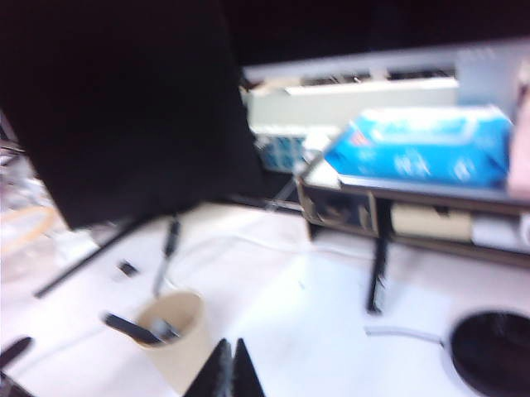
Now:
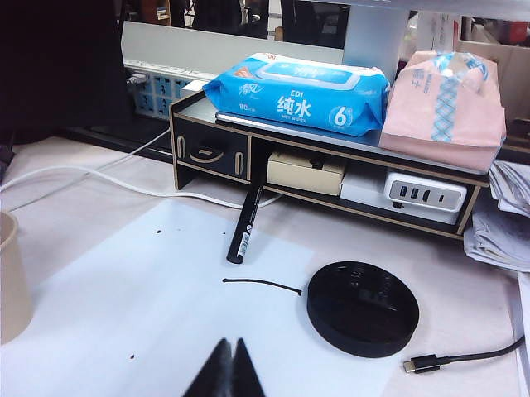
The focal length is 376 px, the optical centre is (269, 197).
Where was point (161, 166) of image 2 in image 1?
[292, 219]
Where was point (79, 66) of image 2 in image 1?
[220, 150]
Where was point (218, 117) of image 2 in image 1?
[341, 183]
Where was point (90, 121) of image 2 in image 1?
[232, 191]
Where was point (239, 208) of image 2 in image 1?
[369, 258]
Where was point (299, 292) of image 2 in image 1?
[442, 345]
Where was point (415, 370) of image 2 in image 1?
out of view
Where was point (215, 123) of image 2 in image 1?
[339, 189]
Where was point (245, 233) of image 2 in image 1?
[380, 286]
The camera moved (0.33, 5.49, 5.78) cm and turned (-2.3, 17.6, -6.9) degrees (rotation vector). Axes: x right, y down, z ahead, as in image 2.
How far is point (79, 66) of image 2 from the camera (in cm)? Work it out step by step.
In image 1: (220, 150)
Lens distortion: small
With the camera's turn undone = (220, 150) rotated by (2.3, -17.6, 6.9) degrees = (101, 116)
Disparity in y = 116 - 66 = 50 px
Pixels from centre = 116 - 197 = -81 px
Depth = (focal length * move down - pixels from centre * move ahead) / disparity = (376 * 5.49 - (-81) * 5.78) / 50 = (2064.24 - (-468.18)) / 50 = 2532.42 / 50 = 50.6 cm
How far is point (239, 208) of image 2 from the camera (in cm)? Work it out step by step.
In image 1: (369, 258)
Lens distortion: small
With the camera's turn undone = (369, 258) rotated by (2.3, -17.6, 6.9) degrees = (244, 245)
Disparity in y = 245 - 208 = 37 px
Pixels from centre = 245 - 197 = 48 px
Depth = (focal length * move down - pixels from centre * move ahead) / disparity = (376 * 5.49 - 48 * 5.78) / 37 = (2064.24 - 277.44) / 37 = 1786.8 / 37 = 48.3 cm
